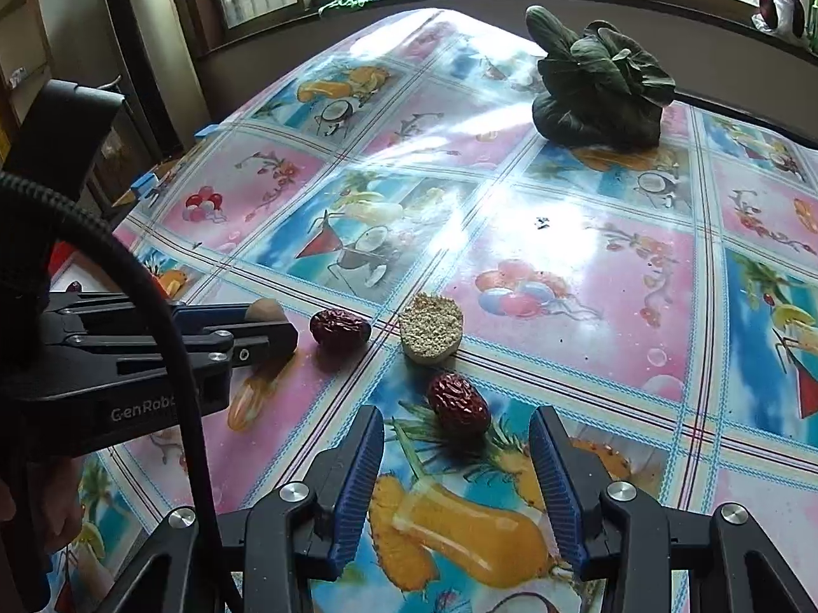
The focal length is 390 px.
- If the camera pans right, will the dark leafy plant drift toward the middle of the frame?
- Yes
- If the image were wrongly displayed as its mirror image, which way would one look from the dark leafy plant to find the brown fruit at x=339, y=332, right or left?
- Right
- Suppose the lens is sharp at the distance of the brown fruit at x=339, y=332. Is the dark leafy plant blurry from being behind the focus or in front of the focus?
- Behind the focus
